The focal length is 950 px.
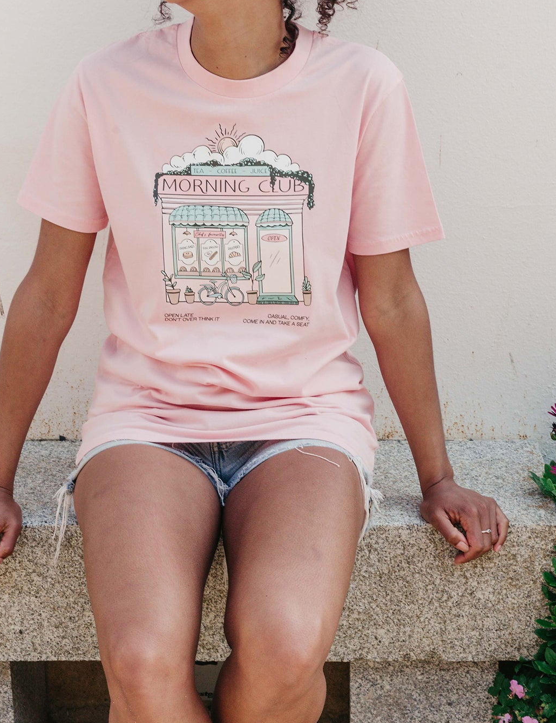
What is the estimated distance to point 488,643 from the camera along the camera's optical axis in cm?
206

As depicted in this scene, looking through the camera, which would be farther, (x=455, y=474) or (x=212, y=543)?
(x=455, y=474)

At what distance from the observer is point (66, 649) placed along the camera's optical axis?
2.07m

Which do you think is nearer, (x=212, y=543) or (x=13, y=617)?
(x=212, y=543)

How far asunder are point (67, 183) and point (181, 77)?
1.03 ft

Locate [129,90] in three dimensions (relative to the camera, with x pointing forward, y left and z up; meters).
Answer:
(1.87, 0.30, 0.54)

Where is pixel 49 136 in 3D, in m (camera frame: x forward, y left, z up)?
(1.91, 0.46, 0.45)

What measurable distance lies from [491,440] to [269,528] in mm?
1144

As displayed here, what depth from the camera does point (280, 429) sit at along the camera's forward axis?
1.82m

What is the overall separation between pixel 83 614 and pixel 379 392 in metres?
0.99

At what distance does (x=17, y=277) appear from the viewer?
8.26 feet

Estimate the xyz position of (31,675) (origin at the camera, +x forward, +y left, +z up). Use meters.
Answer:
(2.44, 0.63, -0.80)

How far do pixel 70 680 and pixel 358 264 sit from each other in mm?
1496

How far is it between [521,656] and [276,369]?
840 mm

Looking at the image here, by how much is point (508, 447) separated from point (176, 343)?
3.51 ft

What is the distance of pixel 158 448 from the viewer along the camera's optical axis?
179cm

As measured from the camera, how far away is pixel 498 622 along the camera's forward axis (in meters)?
2.04

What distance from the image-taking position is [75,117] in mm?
1889

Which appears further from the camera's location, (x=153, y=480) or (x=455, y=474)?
(x=455, y=474)

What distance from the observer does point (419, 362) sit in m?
2.00

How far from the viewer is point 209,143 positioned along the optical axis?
6.08 feet
